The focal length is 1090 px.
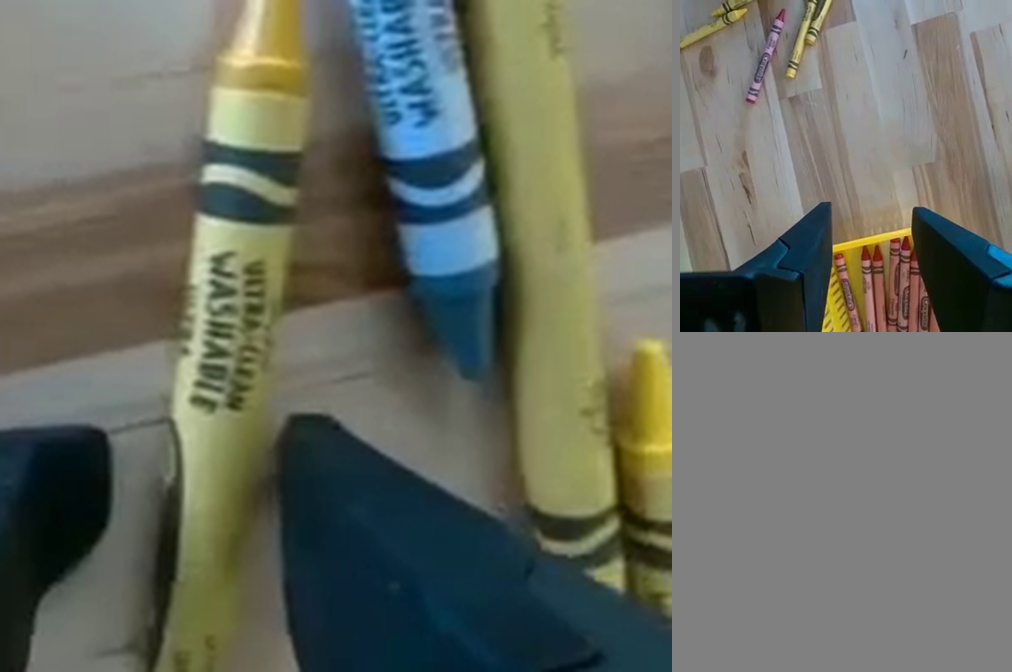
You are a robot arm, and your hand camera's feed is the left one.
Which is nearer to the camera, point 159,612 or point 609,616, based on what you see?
point 609,616

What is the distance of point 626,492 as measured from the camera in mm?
117

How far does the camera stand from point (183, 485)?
9.9cm

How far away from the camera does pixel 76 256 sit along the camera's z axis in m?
0.090

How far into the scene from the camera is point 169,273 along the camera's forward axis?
0.093 m

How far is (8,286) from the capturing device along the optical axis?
88 millimetres

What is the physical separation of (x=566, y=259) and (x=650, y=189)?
0.011 metres

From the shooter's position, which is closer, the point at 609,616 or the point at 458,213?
the point at 609,616

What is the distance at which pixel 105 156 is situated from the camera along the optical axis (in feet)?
0.289

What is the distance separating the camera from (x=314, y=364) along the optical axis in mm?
101

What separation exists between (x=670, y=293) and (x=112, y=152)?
0.056m

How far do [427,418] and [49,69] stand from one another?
0.158ft

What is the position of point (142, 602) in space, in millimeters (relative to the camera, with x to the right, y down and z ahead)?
(-18, 25, 103)

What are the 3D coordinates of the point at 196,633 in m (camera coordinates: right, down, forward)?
(-0.013, 0.028, 0.104)

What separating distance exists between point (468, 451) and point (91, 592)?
38mm

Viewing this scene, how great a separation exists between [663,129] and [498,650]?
0.186 feet

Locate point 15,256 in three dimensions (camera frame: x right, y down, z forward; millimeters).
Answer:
(-27, -7, 88)

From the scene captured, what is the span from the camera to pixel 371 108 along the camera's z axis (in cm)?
9.5

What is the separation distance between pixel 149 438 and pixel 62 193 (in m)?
0.024

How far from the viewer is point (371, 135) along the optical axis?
0.317ft
